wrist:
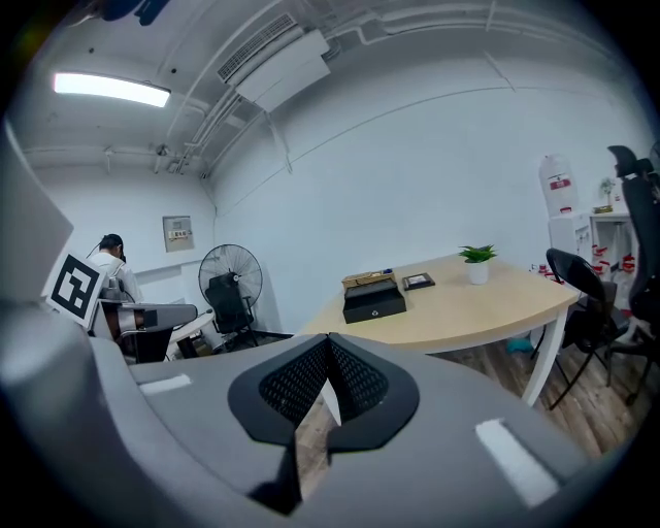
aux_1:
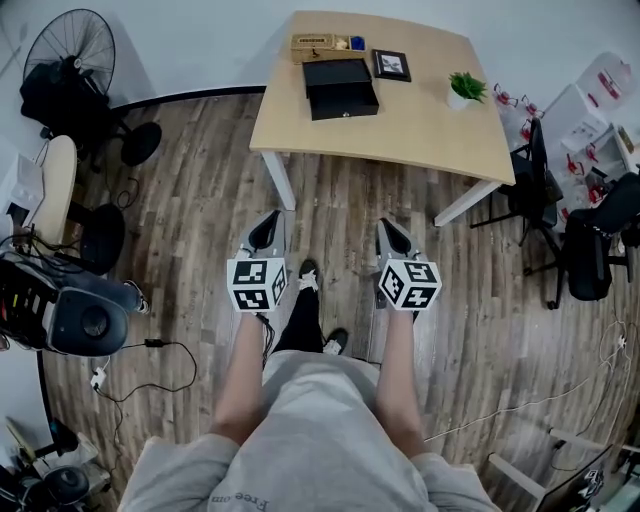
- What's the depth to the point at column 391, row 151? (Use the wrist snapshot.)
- Around 44.5 inches.
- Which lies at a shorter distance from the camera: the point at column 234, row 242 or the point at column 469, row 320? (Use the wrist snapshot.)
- The point at column 469, row 320 is closest.
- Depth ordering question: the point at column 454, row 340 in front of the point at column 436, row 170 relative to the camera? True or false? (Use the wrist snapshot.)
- True.
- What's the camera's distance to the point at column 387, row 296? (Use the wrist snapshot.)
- Its depth is about 25.6 inches.
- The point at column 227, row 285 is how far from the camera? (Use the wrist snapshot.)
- 61.5 inches or so.
